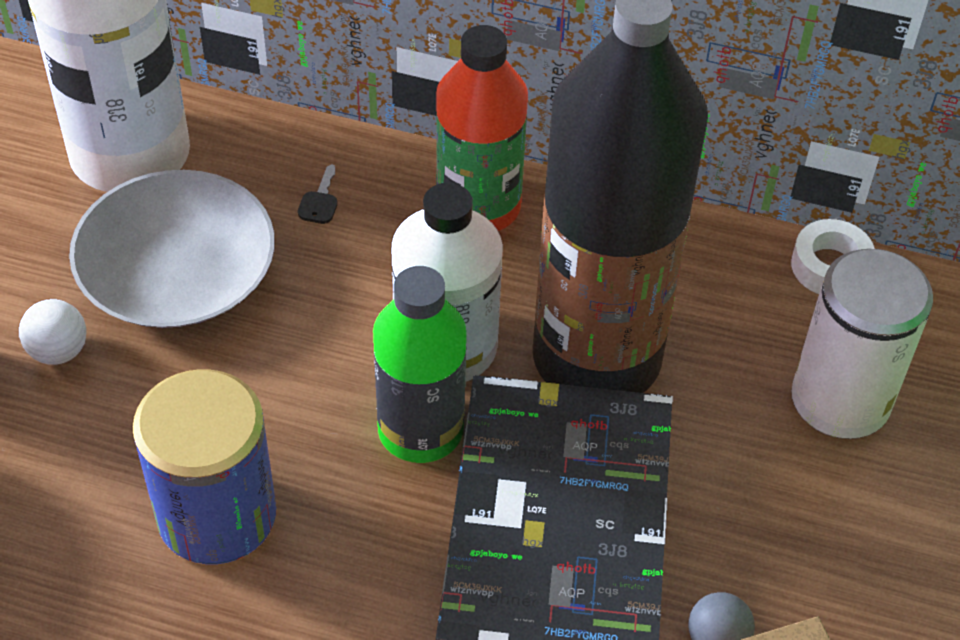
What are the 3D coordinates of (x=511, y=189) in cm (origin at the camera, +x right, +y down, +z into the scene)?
(2.2, -9.1, 116.5)

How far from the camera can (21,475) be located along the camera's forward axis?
1.061 meters

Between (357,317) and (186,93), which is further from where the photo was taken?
(186,93)

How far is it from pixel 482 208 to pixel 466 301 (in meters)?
0.141

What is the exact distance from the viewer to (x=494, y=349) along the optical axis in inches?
43.94

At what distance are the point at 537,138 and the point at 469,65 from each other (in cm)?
42.7

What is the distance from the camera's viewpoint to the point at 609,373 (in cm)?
107.3

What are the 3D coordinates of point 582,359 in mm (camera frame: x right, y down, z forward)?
(65, 25, 1066)

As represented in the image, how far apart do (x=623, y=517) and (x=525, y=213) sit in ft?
0.902

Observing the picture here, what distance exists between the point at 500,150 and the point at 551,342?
14.1 cm

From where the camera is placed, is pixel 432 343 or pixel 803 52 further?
pixel 803 52

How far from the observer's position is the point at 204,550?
1007 mm

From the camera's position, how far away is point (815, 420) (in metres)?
1.085

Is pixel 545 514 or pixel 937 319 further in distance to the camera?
pixel 937 319

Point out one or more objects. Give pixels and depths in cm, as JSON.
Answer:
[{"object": "key", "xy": [319, 201], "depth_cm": 120.0}, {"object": "bottle", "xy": [483, 126], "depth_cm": 110.2}]

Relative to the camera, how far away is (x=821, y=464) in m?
1.079

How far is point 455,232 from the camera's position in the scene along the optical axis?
101.7cm

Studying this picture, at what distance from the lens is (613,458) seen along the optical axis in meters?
1.043
